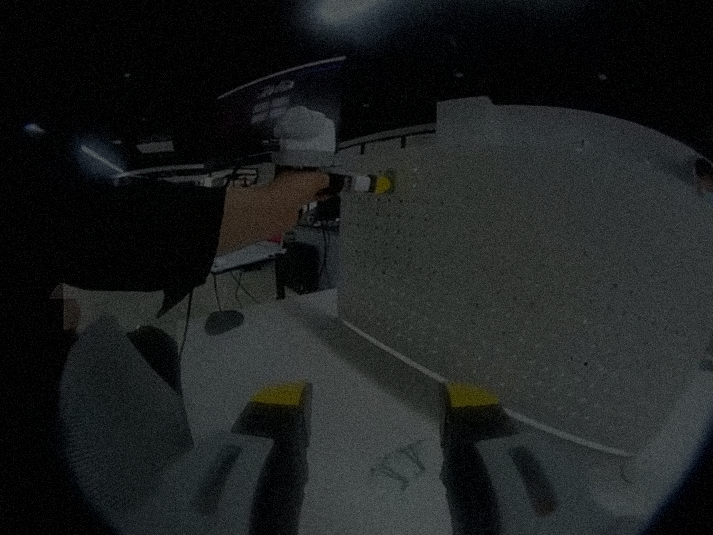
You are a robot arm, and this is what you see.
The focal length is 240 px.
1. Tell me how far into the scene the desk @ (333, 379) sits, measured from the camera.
354 millimetres
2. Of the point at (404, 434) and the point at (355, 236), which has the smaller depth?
The point at (404, 434)
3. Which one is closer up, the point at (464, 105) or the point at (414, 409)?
The point at (414, 409)
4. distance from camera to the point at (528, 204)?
227 millimetres
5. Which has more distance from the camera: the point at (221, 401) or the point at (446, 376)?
The point at (446, 376)
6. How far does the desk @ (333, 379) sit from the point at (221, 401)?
188 millimetres
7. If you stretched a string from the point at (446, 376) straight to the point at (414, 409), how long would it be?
84 millimetres
